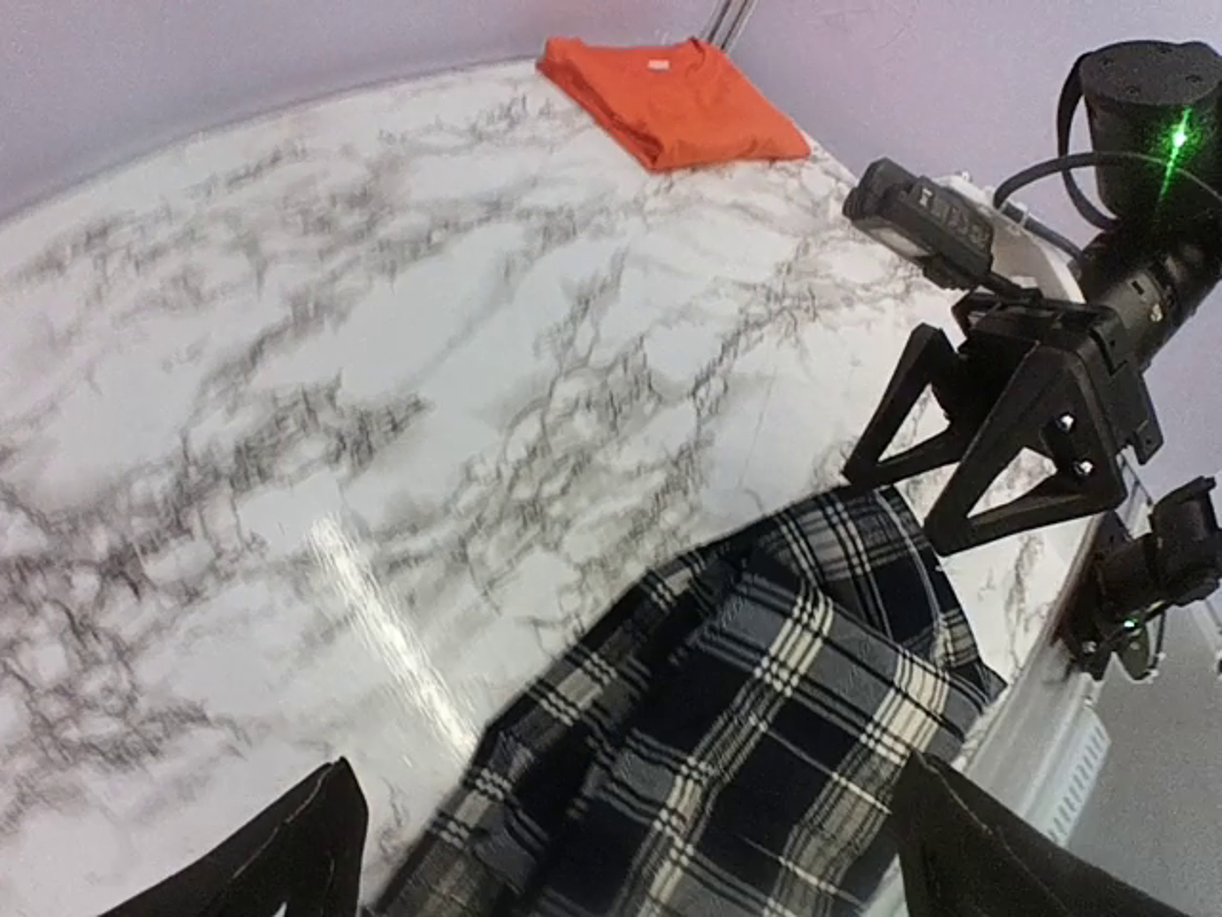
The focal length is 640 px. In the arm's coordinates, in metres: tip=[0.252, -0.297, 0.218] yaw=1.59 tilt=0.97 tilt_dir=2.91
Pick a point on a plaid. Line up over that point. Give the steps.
Plaid: pixel (701, 763)
Going straight down, the gripper lands at: (490, 793)
Error right in the image ≈ 0.081 m
Error up in the image ≈ 0.012 m
Image right, in the arm's axes = (cos(yaw), sin(yaw)) = (cos(1.59), sin(1.59)) = (-0.019, 1.000)
Image up, in the arm's axes = (-sin(yaw), cos(yaw)) = (-1.000, -0.019)
Move = error right × image right + error up × image up = 0.081 × (-0.019, 1.000) + 0.012 × (-1.000, -0.019) = (-0.014, 0.081) m
Target = tip + move = (0.252, -0.297) + (-0.014, 0.081) = (0.238, -0.216) m
Distance to move = √((-0.014)² + 0.081²) = 0.082 m
Already lined up (within 0.02 m)? 0.082 ≥ 0.02, so no
